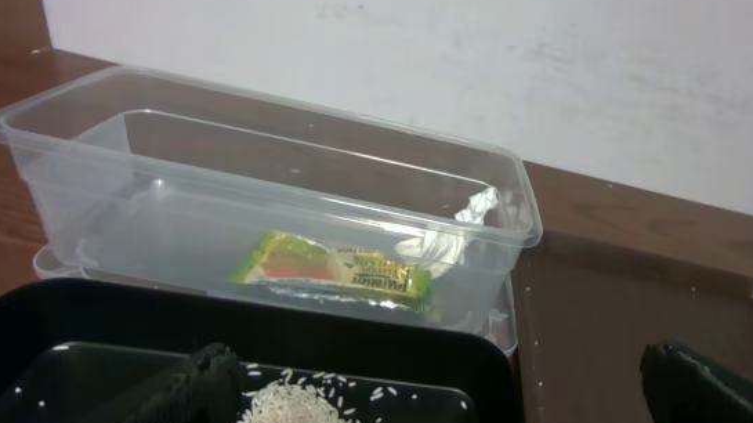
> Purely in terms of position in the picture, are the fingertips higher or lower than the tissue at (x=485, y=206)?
Lower.
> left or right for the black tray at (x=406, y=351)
Left.
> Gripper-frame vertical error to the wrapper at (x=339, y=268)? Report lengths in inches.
Down 3.7 in.
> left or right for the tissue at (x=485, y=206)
Right.
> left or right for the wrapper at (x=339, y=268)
Left.
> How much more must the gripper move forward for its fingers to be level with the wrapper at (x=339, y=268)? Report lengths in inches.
6.9 in.
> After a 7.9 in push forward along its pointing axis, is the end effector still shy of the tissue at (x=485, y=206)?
Yes.
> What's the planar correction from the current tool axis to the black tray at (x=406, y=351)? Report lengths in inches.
Left 0.7 in; down 5.0 in.
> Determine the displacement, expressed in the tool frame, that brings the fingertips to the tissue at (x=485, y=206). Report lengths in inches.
Right 1.5 in; down 3.6 in; forward 10.4 in.
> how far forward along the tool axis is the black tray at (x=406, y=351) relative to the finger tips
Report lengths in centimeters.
13.7 cm.
